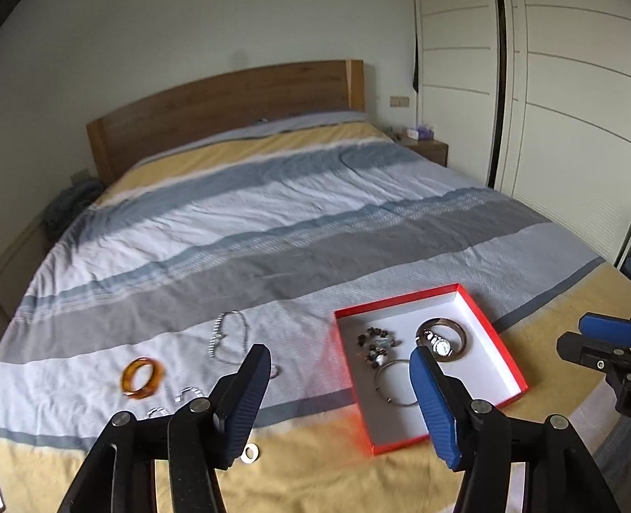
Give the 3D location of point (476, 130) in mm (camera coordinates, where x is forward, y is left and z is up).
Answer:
(1431, -977, 812)

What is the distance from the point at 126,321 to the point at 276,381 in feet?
1.147

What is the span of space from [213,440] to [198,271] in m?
0.543

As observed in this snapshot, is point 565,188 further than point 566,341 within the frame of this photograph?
Yes

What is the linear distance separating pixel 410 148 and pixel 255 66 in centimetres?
114.2

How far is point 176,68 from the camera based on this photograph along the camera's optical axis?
4.303 ft

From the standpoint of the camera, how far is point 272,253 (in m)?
0.585

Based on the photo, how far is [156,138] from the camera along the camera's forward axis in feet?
4.799

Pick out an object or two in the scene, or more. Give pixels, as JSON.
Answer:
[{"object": "amber bangle", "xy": [143, 376]}, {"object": "silver chain", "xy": [228, 339]}]

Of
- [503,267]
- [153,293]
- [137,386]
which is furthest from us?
[153,293]

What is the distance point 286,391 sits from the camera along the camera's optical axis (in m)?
0.325

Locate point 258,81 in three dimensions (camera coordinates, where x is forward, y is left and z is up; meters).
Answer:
(1.490, 0.371, 1.088)

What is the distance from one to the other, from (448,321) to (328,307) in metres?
0.186

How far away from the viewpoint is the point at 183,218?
80.8cm

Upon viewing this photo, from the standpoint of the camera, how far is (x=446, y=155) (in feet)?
5.788

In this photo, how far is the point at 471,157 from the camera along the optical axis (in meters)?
1.553

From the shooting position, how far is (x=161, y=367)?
364 millimetres

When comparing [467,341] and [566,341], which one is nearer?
[566,341]
